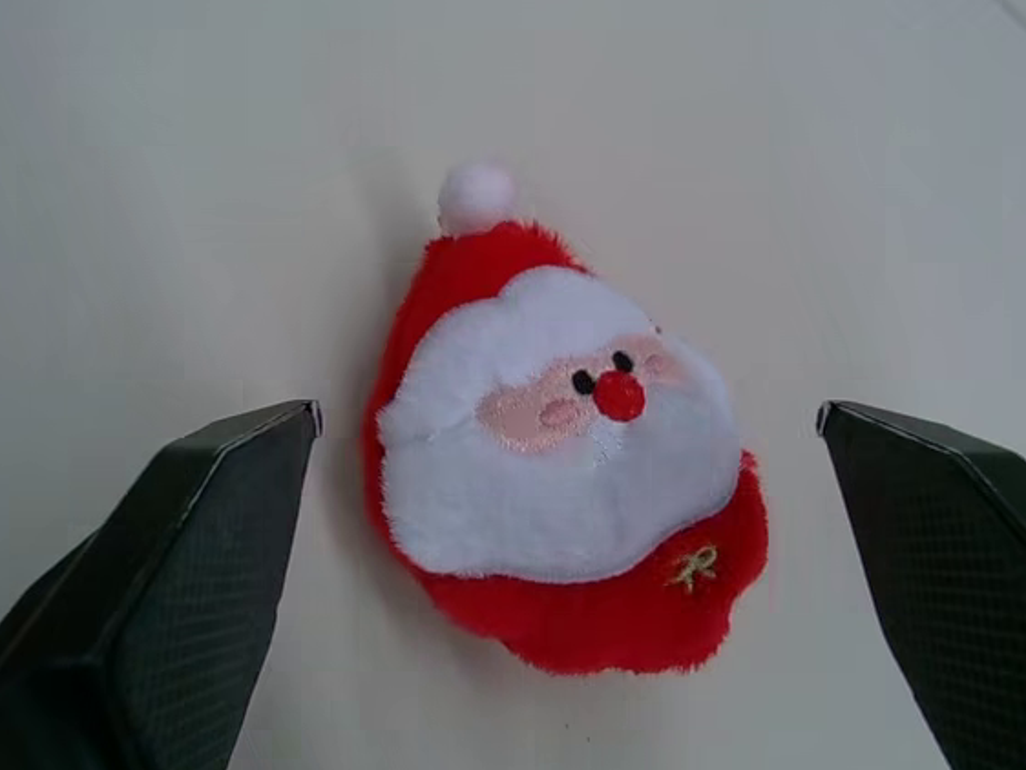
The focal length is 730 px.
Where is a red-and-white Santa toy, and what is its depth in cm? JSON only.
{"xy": [561, 469], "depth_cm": 11.4}
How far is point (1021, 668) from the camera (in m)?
0.06
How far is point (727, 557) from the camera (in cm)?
12.0
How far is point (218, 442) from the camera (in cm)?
7.5
